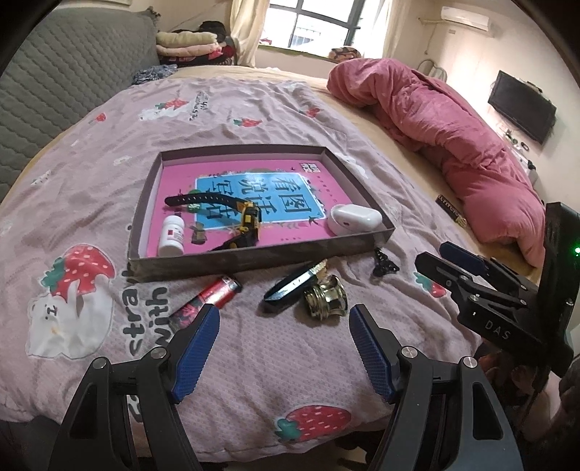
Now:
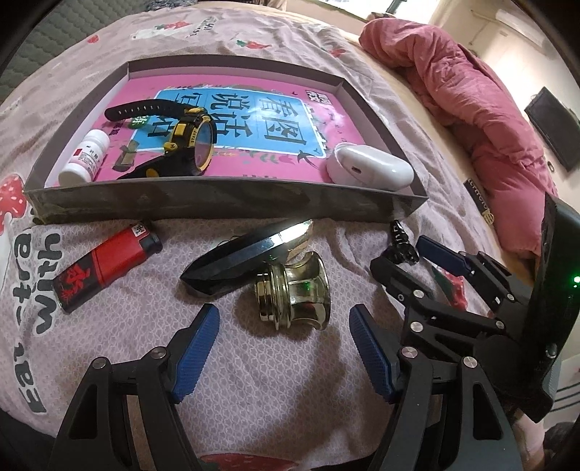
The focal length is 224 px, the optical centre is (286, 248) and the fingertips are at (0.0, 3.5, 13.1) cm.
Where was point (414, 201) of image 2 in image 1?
[387, 233]
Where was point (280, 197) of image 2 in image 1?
[305, 249]
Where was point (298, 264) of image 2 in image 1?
[326, 282]
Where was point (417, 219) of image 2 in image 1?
[393, 243]
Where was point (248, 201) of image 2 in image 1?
[288, 255]
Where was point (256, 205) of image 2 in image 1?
[293, 256]
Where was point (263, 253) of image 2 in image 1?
[304, 282]
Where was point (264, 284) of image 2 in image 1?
[311, 295]
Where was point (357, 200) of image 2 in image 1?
[351, 242]
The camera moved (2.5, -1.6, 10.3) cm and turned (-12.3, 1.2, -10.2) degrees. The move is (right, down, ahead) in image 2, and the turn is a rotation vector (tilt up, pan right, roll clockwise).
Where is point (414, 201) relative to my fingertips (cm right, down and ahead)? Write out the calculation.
In image 1: (387, 233)
Lens distortion: too large to triangulate
Depth ≈ 15.3 cm
Right of the camera ≈ 10.1 cm
Down from the camera ≈ -3.7 cm
From the fingertips = (right, down, depth) − fingertips = (10.1, -3.7, 15.3) − (0.0, 3.5, 13.1) = (10.1, -7.2, 2.2) cm
Between the fingers? no
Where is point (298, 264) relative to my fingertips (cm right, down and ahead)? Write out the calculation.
In image 1: (326, 282)
Lens distortion: small
With the camera's turn undone = (326, 282) rotated by (12.3, -1.2, 10.2) degrees = (318, 240)
Parallax in y = 240 − 264 = -24 px
Pixels from centre = 240 − 248 = -8 px
Depth = (focal length × move down − pixels from centre × move ahead) ÷ parallax = (224 × (-1.6) − (-8) × 10.3) ÷ (-24) = (-358.4 − (-82.4)) ÷ (-24) = -276 ÷ (-24) = 11.5 cm
Right of the camera = (x − centre x) × depth ÷ focal length = (298 − 286) × 11.5 ÷ 224 = 0.6 cm
Down from the camera = (y − centre y) × depth ÷ focal length = (264 − 248) × 11.5 ÷ 224 = 0.8 cm
From the fingertips = (right, down, depth) − fingertips = (0.6, 0.8, 11.5) − (0.0, 3.5, 13.1) = (0.6, -2.7, -1.6) cm
Between the fingers? no
